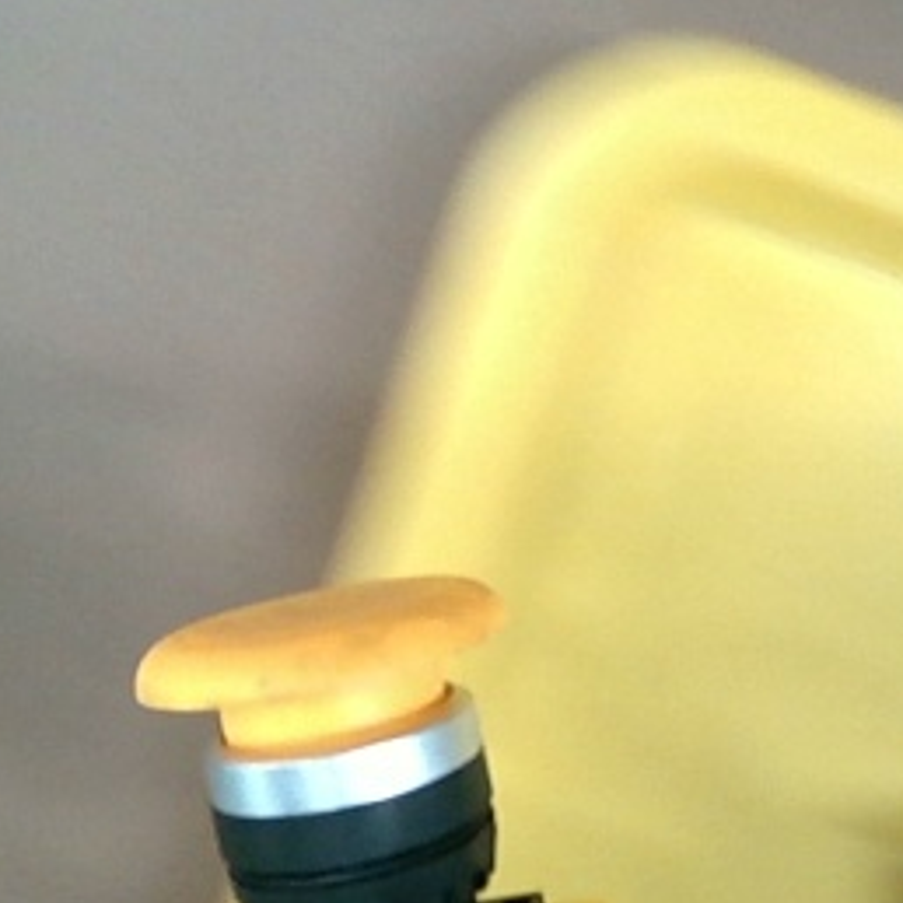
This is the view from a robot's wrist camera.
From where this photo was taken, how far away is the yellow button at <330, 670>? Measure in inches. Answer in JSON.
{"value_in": 5.3}
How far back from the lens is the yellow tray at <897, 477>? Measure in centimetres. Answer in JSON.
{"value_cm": 25.2}
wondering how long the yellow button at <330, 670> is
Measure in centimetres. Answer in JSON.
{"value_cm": 3.6}
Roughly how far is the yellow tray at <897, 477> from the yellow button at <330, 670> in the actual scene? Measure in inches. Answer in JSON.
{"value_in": 5.9}
